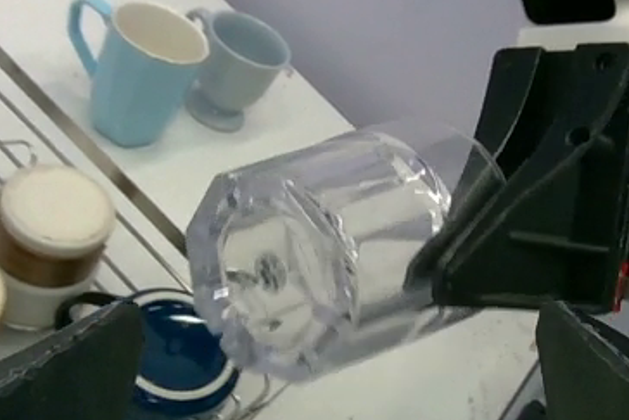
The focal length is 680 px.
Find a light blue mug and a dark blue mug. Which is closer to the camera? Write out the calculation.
Light blue mug: pixel (135, 71), depth ≈ 55.1 cm
Dark blue mug: pixel (184, 381), depth ≈ 36.4 cm
Depths: 36.4 < 55.1
Closer to the camera: dark blue mug
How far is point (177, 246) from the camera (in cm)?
43.8
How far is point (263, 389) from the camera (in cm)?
51.1
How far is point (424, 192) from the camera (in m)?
0.215
